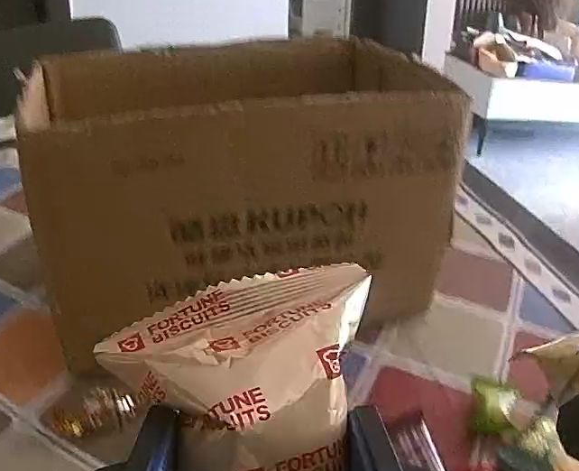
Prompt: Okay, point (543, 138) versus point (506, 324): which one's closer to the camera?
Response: Point (506, 324)

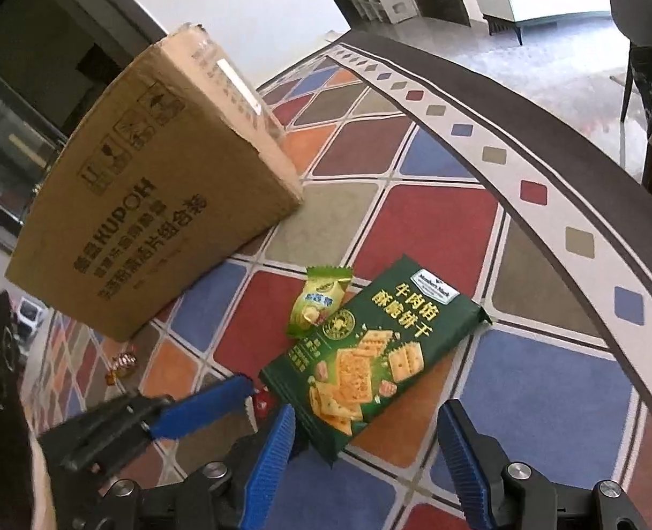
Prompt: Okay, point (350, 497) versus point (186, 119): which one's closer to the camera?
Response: Point (350, 497)

